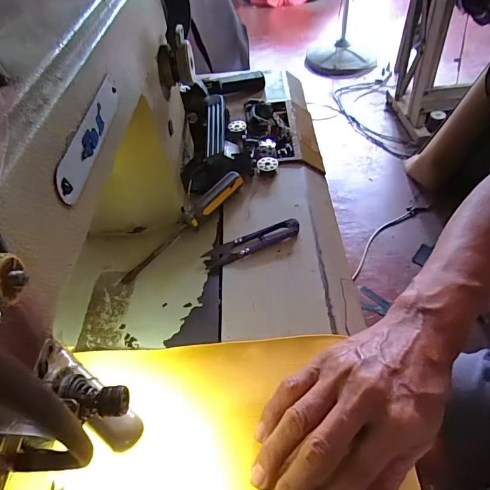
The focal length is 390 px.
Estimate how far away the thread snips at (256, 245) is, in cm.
38.4
